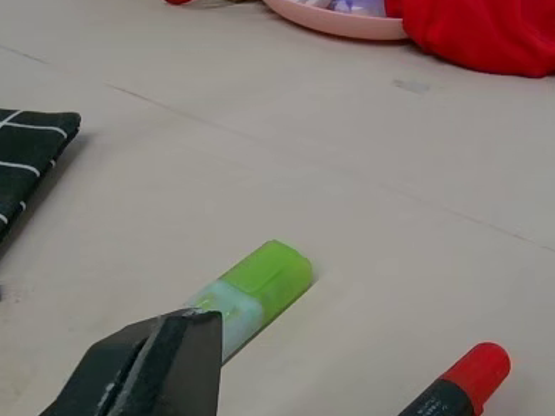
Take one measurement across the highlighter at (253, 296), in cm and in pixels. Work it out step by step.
Actual size ≈ 2.7 cm
Edge pixels: (231, 267), (273, 321)
Size in pixels = √((273 - 231)² + (321 - 267)²) = 68 px
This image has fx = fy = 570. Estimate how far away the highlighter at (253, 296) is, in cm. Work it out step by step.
Distance from the camera = focal length · actual size / size in pixels = 570 · 2.7 / 68 = 22.6 cm
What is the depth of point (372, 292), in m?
0.243
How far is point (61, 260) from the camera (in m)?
0.233
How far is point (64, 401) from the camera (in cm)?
6.4
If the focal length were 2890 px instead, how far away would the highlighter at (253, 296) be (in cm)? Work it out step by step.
Distance from the camera = focal length · actual size / size in pixels = 2890 · 2.7 / 68 = 114.8 cm
